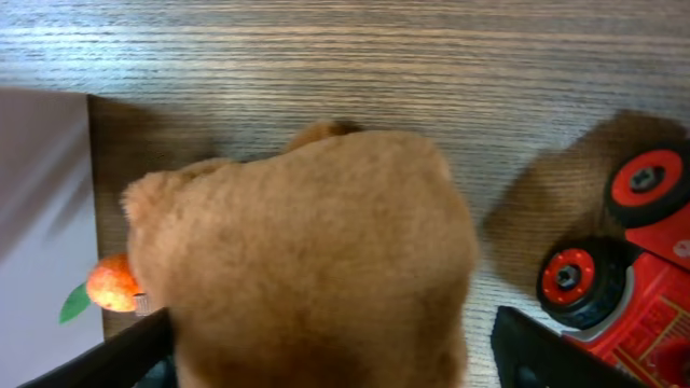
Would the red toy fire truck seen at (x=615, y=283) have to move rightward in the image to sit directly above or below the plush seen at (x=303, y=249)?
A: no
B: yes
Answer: A
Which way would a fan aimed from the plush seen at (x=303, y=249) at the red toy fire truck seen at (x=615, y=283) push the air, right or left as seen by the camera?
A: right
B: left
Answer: A
